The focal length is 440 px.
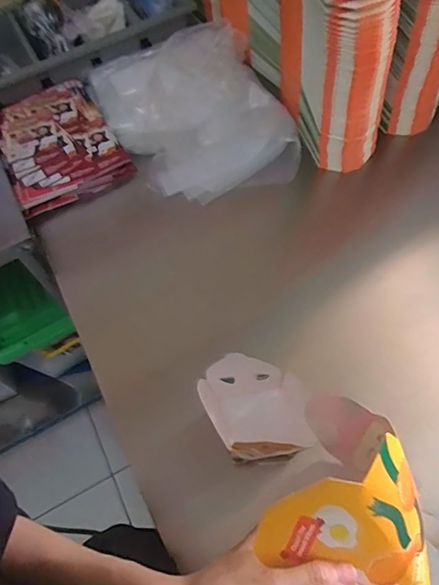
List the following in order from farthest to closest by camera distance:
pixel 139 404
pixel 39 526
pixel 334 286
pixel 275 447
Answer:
pixel 139 404
pixel 334 286
pixel 275 447
pixel 39 526

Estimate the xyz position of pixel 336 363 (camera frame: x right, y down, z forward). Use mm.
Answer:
(330, 200, 1239)

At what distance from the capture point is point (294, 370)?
1244mm

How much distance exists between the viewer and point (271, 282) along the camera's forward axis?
113.2 centimetres

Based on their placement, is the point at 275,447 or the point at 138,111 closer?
the point at 275,447

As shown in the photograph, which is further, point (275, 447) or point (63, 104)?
point (63, 104)

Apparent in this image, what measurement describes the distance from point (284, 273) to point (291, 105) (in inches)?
16.25

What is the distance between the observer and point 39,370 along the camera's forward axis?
1.313m

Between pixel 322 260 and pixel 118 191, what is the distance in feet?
1.675

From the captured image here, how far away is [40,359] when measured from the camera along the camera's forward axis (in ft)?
4.144

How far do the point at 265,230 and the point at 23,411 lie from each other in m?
1.016

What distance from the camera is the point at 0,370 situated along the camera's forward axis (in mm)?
1259

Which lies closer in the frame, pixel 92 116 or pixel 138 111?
pixel 138 111

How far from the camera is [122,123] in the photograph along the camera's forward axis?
89.0 centimetres

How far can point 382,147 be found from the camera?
88.6cm

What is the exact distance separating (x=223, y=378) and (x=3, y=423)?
1147 millimetres

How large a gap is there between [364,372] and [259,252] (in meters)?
0.466

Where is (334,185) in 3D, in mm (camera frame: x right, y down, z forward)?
(233, -215, 893)

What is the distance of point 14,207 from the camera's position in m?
0.848

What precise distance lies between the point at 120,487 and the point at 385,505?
129.9 centimetres

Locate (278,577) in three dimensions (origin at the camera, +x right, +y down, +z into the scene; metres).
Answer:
(0.036, 0.173, 0.265)

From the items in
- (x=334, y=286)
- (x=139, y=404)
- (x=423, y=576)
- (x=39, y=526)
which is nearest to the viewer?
(x=423, y=576)

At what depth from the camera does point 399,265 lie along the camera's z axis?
1081 millimetres
